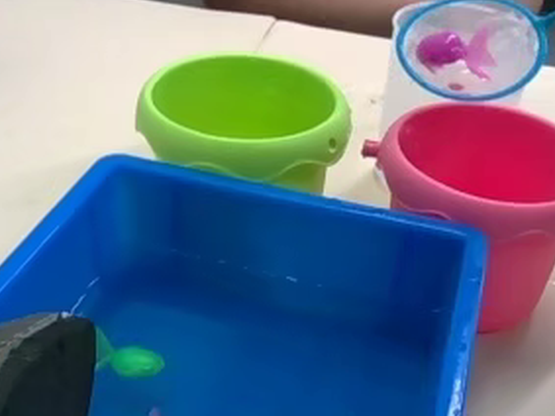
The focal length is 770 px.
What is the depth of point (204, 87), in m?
0.471
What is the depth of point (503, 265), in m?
0.377
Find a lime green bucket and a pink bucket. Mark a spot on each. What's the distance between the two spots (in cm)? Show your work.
Lime green bucket: at (250, 116), depth ≈ 47.9 cm
Pink bucket: at (497, 169), depth ≈ 44.8 cm
Difference across the image ≈ 15.2 cm
Depth difference = 47.9 - 44.8 = 3.1 cm
Total distance = √(difference across the image² + depth difference²) = √(15.2² + 3.1²) = 15.5 cm
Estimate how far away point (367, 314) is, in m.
0.389
